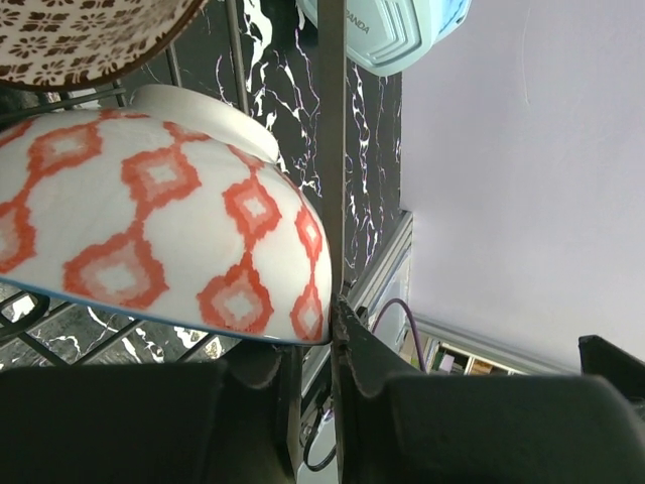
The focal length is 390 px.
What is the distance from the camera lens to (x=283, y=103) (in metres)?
0.297

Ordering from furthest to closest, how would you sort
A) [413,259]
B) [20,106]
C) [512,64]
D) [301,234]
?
[413,259] → [512,64] → [20,106] → [301,234]

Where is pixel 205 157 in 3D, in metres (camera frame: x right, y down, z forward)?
(-0.028, -0.021, 0.092)

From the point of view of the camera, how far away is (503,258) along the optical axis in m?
0.660

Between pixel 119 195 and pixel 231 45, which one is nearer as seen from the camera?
pixel 119 195

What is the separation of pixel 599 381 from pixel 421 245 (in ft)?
2.362

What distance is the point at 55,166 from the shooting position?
0.077 m

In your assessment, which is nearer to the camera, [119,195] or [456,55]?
[119,195]

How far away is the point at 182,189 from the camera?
0.083 m

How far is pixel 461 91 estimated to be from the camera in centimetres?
51.9

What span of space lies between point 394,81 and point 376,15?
239 millimetres

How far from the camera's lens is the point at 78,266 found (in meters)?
0.071

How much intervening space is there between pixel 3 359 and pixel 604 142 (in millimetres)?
599

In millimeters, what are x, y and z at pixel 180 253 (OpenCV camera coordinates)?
(-29, 2, 79)

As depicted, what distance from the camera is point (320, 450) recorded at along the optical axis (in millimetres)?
564

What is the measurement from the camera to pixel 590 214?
537 millimetres

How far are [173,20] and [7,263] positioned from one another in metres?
0.055

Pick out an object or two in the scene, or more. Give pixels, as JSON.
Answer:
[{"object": "rack wire", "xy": [331, 151]}]
